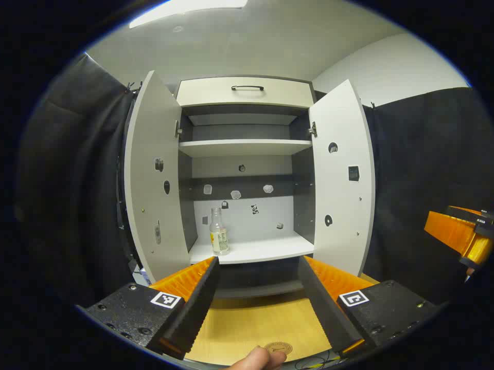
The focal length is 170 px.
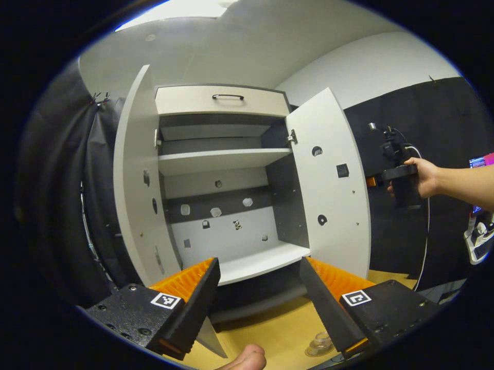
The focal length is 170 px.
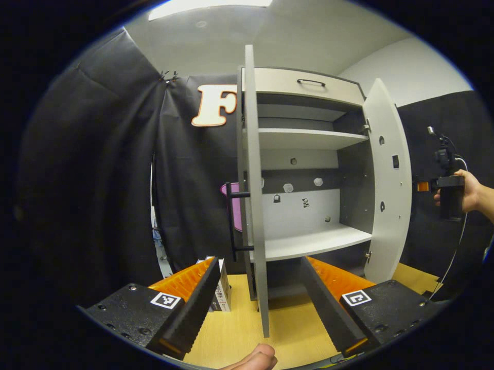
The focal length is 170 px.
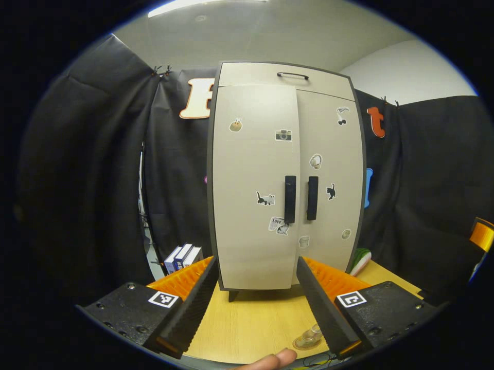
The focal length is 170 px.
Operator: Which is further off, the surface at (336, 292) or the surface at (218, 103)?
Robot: surface at (218, 103)
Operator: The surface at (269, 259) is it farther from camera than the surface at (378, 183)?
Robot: no
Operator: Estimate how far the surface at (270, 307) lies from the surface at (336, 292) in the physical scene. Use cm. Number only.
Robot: 62.6
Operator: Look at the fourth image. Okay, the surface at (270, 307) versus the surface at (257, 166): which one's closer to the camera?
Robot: surface at (257, 166)
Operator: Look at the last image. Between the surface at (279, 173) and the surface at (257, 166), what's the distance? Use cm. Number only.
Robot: 5.9
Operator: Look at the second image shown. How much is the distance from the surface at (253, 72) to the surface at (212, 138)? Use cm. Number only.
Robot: 180.5
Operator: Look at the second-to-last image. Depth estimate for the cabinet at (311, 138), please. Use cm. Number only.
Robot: 54.6
